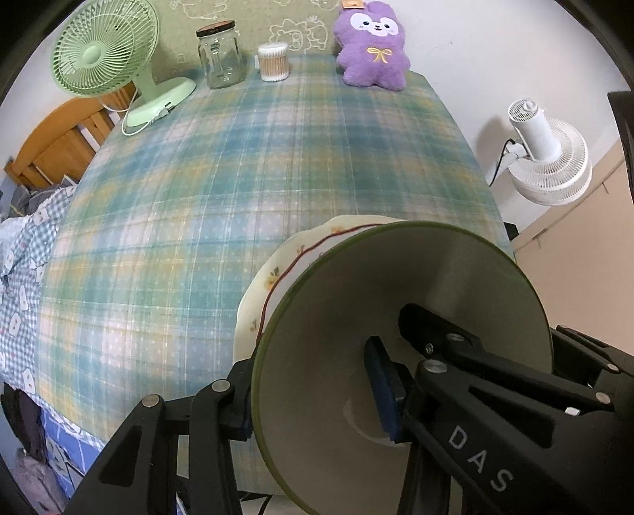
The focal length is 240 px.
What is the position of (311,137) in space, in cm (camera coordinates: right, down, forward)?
(-1.1, -18.2, 28.1)

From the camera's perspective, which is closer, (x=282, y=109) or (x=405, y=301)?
(x=405, y=301)

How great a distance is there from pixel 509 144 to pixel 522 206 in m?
0.687

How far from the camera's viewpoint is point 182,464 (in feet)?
0.502

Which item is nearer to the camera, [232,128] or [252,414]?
[252,414]

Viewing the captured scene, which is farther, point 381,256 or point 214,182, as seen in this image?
point 214,182

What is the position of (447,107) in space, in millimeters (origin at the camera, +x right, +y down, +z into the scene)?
(351, -465, 480)

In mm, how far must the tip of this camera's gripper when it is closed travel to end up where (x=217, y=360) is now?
115

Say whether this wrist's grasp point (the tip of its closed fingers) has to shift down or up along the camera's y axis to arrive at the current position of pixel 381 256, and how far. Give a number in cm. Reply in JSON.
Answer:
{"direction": "up", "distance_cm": 4.3}

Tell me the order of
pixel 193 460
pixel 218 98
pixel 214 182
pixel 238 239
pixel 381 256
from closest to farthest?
1. pixel 193 460
2. pixel 381 256
3. pixel 238 239
4. pixel 214 182
5. pixel 218 98

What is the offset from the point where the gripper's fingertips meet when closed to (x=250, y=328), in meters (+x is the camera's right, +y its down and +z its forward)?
(-0.047, 0.000, 0.029)

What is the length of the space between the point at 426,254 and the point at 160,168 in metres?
0.348

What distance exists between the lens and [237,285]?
8.46 inches

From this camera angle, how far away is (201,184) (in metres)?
0.253

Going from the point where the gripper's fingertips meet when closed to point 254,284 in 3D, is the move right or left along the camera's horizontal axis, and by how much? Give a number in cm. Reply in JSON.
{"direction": "left", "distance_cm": 4.7}

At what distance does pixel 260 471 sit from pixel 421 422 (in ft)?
0.613

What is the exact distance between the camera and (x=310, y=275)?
0.264 feet

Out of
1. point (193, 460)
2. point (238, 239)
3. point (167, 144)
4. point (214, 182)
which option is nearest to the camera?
point (193, 460)

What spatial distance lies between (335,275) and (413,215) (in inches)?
7.65

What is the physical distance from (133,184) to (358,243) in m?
0.352

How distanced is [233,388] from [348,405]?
0.067 metres

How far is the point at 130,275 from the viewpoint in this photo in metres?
0.213

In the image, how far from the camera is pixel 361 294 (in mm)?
108

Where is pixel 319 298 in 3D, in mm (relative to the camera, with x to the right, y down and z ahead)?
(0, 8, 91)

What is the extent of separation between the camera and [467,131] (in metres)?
0.546

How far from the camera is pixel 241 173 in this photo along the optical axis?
25.8cm

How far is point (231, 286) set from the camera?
0.214 m
